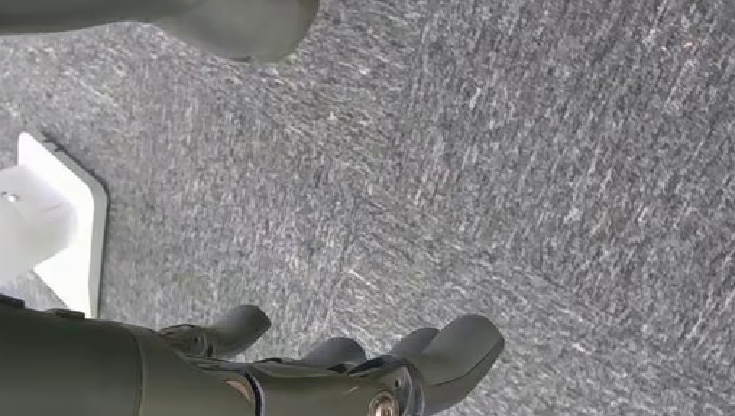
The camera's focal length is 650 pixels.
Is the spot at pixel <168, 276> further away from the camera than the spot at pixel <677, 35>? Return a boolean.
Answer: True
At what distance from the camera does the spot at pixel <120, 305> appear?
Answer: About 128.0 cm from the camera.
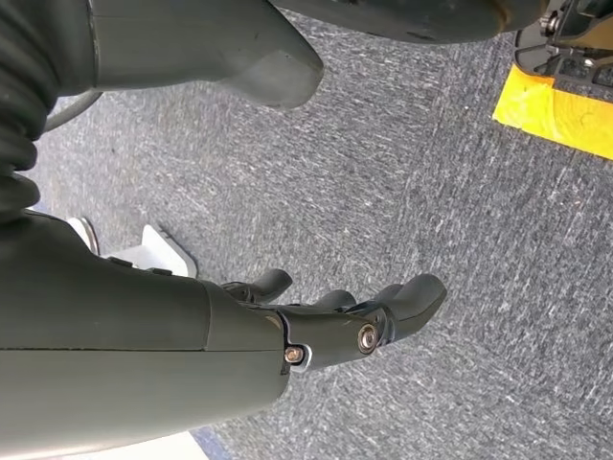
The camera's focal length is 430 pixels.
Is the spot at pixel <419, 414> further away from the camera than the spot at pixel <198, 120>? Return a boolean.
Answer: False
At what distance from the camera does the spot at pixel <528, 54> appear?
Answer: About 53.7 cm from the camera.
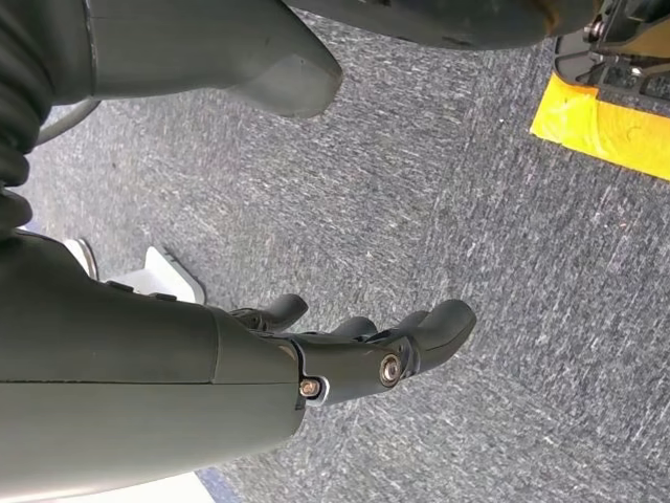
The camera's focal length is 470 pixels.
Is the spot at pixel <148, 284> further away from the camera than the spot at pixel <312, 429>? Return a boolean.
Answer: True
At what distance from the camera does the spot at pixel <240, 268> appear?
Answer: About 112.4 cm from the camera.
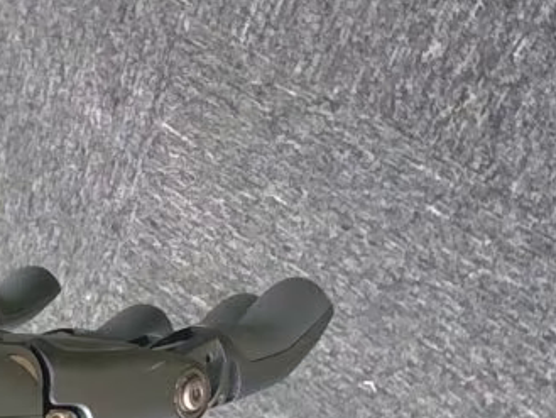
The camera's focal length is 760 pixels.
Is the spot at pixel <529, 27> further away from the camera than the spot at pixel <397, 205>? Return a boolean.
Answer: False
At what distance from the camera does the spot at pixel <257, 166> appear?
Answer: About 77.8 cm from the camera.
